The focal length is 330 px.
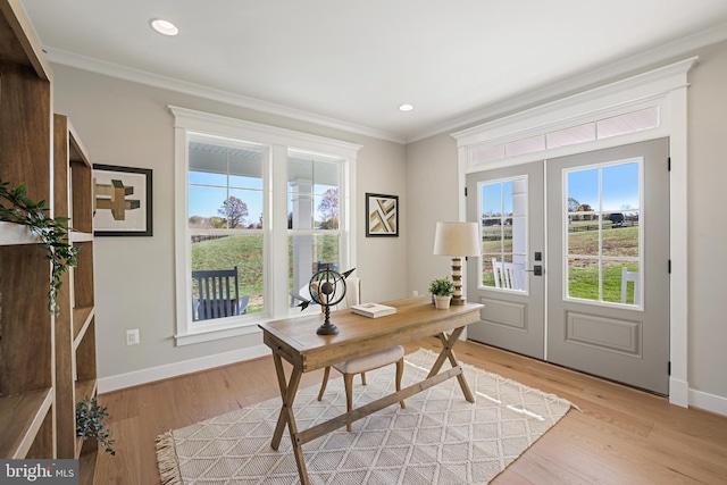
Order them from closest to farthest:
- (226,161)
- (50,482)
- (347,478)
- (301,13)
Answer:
1. (50,482)
2. (347,478)
3. (301,13)
4. (226,161)

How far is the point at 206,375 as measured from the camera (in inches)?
119

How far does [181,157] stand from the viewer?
9.85 feet

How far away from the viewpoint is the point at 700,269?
2375 millimetres

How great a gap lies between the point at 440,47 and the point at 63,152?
7.71 feet

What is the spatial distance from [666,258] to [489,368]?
1675 millimetres

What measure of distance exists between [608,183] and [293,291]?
3234 mm

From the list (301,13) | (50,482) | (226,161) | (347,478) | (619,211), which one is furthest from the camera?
(226,161)

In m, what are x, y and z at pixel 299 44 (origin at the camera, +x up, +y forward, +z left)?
(1.44, 2.40, 0.47)

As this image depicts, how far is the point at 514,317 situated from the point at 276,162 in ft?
9.90

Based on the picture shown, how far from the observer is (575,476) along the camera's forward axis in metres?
1.75

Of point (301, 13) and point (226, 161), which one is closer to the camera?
point (301, 13)

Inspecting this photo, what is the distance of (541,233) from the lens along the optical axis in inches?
128

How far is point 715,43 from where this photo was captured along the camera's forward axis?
2.29m

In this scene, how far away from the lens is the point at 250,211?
3.49 m

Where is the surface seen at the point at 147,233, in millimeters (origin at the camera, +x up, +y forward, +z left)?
(78, 2844, 1868)

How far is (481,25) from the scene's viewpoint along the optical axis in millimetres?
2189

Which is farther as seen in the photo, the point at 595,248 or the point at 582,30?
the point at 595,248

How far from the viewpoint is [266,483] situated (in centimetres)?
170

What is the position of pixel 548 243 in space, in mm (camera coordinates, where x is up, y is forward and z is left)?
(-11, 3201, -1794)

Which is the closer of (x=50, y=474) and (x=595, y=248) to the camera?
(x=50, y=474)

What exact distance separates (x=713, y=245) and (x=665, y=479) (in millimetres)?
1621

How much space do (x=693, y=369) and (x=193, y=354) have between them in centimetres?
407
